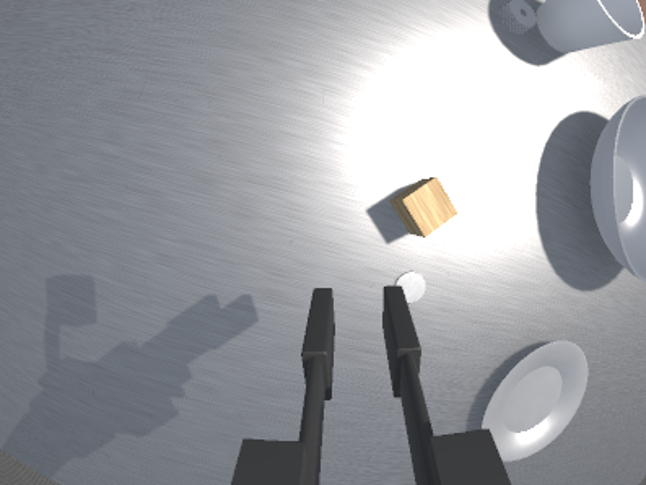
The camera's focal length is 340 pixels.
left/right shift for the cube at (423, 207) - right by 4.8cm
TCP correction for the bowl at (643, 189) - right by 35.2cm, up by 3.2cm
wrist-cam vertical offset from the tool axis to the cup at (584, 15) - up by 19.3cm
TCP to the coin at (412, 285) along tool axis - 11.1cm
the plate at (537, 399) left/right from fingers - right by 19.9cm
lateral correction for the gear at (518, 17) - right
forward distance from the jaw tips along the gripper's axis to the cup at (584, 15) - 12.9cm
